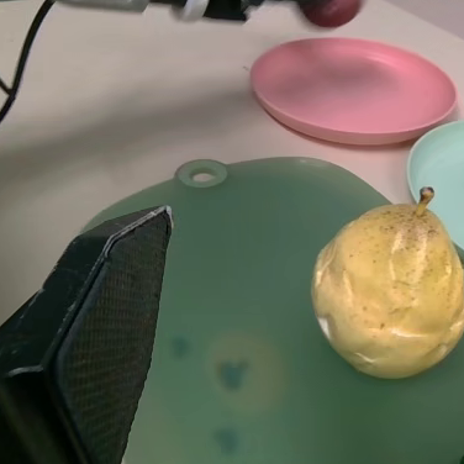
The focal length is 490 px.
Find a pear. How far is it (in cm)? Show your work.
Position in the image: (391, 307)
Endpoints: (360, 218), (420, 372)
Size in pixels = sqrt((420 - 360)**2 + (372 - 218)**2) = 165 px
Actual size ~ 7.2 cm
Distance = focal length * actual size / size in pixels = 490 * 7.2 / 165 = 21.4 cm
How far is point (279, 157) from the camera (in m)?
0.38
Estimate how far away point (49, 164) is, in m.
0.36
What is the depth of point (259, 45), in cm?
55.5
